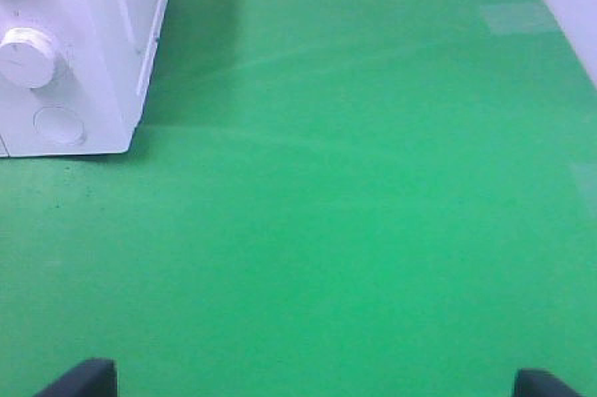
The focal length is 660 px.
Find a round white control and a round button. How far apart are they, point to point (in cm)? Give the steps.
Round white control: at (28, 55), depth ≈ 43.2 cm
Round button: at (57, 124), depth ≈ 49.1 cm
Gap across the image ≈ 3.5 cm
Depth gap = 49.1 - 43.2 = 5.9 cm
Straight-line distance = √(gap across the image² + depth gap²) = √(3.5² + 5.9²) = 6.9 cm
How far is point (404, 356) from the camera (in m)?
0.413
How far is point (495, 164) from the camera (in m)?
0.528
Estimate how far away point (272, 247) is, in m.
0.472
